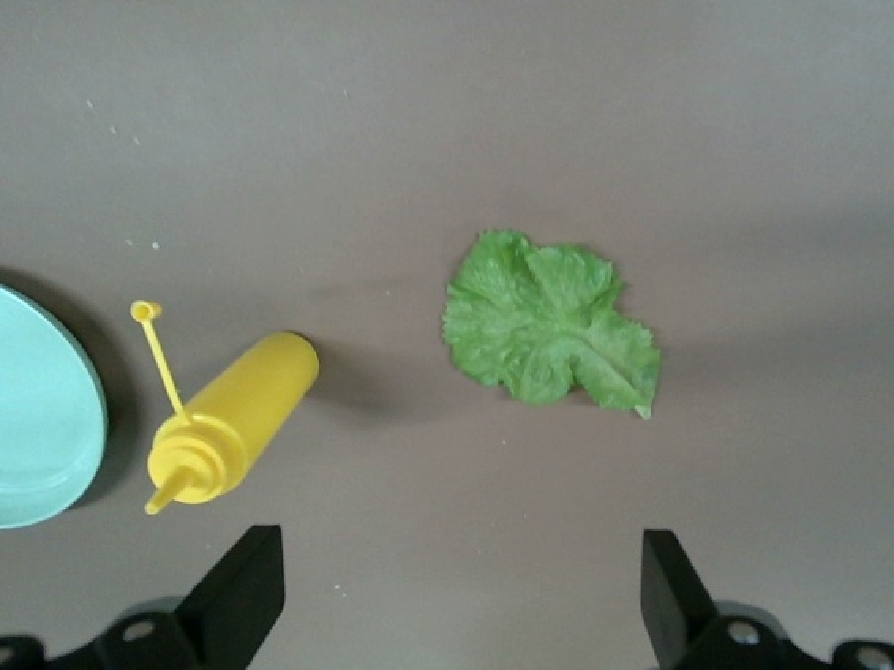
Q1. If the yellow squeeze bottle @ (209, 444) and the lettuce were accidentally swapped, on which side of the yellow squeeze bottle @ (209, 444) would the lettuce then be, right or left?
A1. Left

Q2. To bring the yellow squeeze bottle @ (209, 444) toward the lettuce, should the gripper drag it leftward in the image?
A2. No

